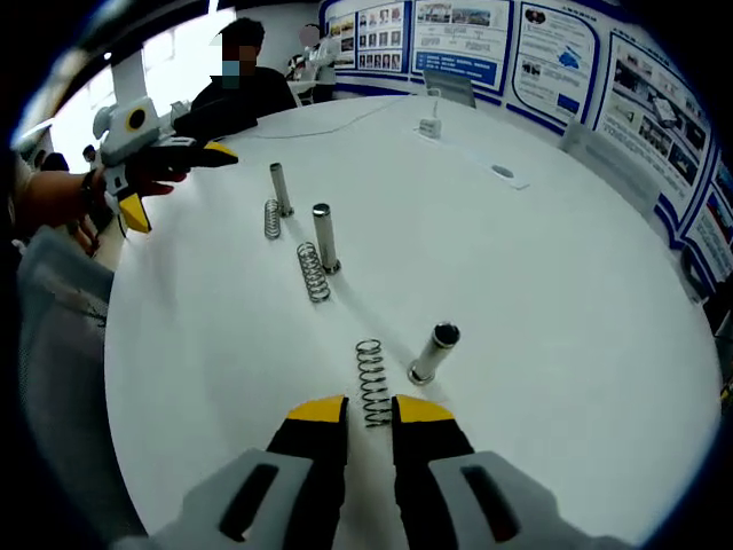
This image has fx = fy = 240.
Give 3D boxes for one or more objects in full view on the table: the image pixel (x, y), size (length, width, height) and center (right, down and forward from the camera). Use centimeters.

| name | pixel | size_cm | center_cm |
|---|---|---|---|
| metal pin | [444, 336] | [1.4, 1.0, 5.7] | [3.1, 4.2, 11.2] |
| metal pin | [330, 262] | [1.2, 0.8, 5.7] | [-2.7, -2.2, 16.6] |

